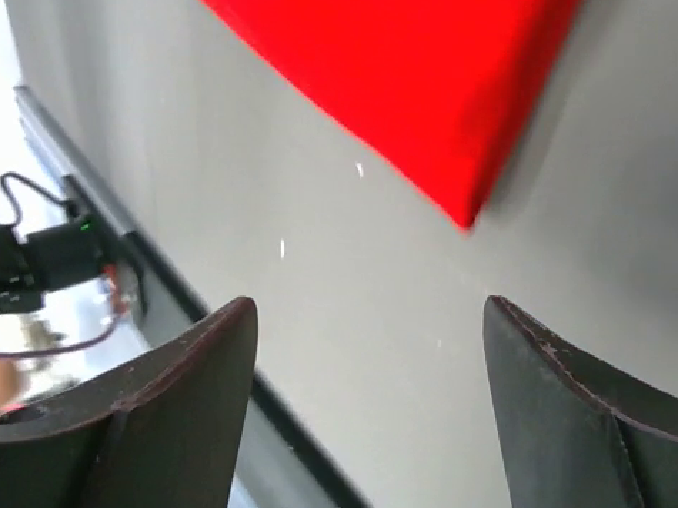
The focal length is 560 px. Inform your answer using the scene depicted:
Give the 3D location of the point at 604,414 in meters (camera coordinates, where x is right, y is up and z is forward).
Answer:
(0.036, -0.022, 0.073)

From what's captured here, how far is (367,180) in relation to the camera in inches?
8.77

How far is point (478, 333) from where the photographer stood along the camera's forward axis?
0.201 meters

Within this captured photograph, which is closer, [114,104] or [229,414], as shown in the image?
[229,414]

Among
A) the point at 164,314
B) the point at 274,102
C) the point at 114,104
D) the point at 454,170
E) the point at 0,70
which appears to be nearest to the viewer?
the point at 454,170

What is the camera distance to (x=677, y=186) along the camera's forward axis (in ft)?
0.418

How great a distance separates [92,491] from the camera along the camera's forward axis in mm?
65

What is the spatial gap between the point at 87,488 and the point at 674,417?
0.072 meters

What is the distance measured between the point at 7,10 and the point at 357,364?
60.8 centimetres

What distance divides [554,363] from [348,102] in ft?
0.403

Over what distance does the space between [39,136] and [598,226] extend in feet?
2.386

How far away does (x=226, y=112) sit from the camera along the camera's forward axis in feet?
0.983

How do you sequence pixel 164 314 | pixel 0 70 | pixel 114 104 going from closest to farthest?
pixel 114 104
pixel 164 314
pixel 0 70

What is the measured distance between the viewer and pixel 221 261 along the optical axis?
37.4cm

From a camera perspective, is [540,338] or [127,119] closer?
[540,338]

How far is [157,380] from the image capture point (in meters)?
0.091

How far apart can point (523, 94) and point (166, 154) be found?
0.298 metres

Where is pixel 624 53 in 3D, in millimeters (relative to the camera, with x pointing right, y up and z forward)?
(69, 48, 127)

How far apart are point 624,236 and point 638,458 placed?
9.6 centimetres

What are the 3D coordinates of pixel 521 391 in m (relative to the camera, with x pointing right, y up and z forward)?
(0.036, -0.027, 0.109)

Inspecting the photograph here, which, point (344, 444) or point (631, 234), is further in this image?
point (344, 444)

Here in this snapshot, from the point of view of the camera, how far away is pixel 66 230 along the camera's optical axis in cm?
56.3

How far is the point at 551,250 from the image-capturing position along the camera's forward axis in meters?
0.163
